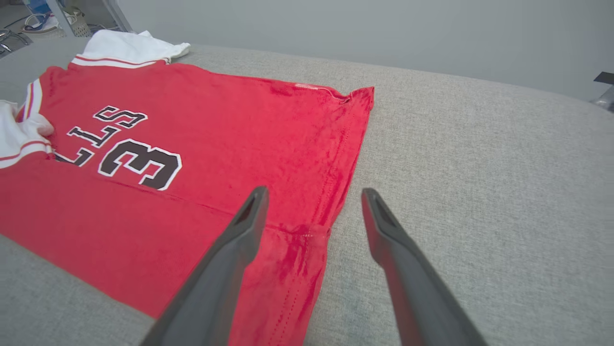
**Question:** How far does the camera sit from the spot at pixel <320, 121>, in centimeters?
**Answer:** 23.5 centimeters

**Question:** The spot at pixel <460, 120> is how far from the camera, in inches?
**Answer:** 9.4 inches

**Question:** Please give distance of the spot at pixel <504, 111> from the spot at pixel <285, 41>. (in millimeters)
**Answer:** 473 millimeters

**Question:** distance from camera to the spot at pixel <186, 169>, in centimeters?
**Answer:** 20.9 centimeters

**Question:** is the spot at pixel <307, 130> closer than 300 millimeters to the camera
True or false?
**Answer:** true

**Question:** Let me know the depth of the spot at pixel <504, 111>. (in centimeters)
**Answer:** 24.8 centimeters

